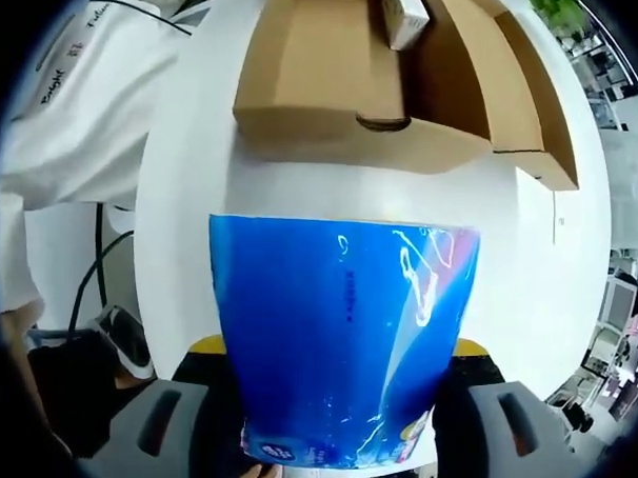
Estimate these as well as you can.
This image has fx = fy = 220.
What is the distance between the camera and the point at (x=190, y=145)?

Around 17.8 centimeters

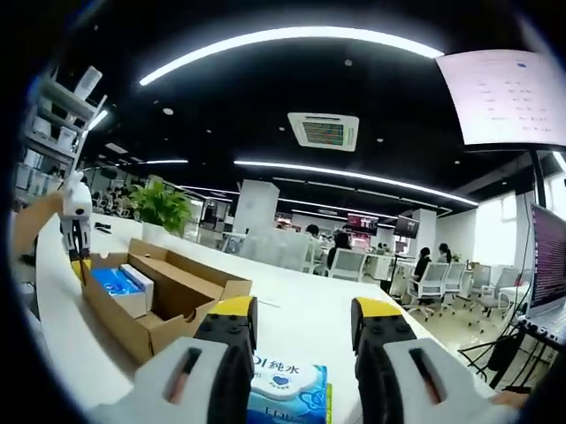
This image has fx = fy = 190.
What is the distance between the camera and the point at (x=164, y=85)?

Around 174.3 centimeters

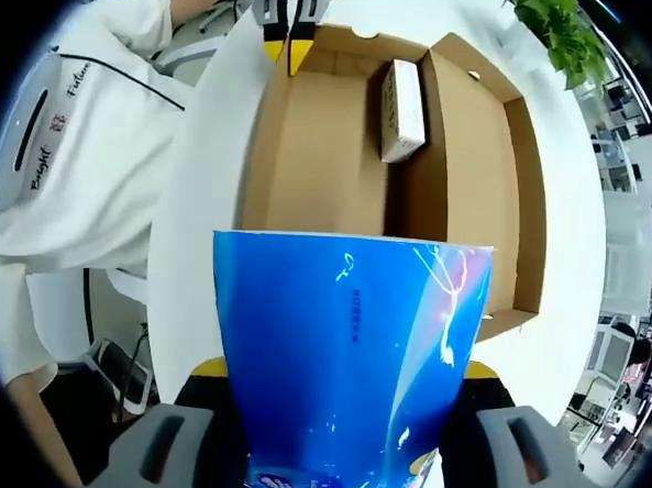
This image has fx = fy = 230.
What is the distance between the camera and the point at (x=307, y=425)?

Around 5.8 centimeters

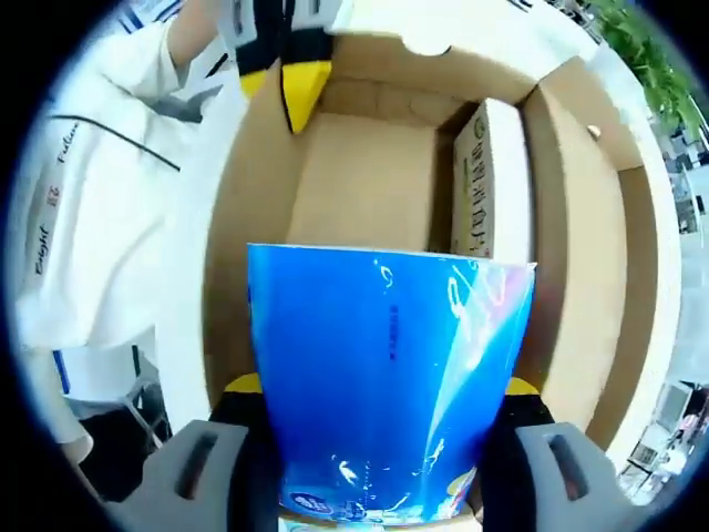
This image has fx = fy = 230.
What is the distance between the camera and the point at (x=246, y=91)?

Around 8.8 centimeters

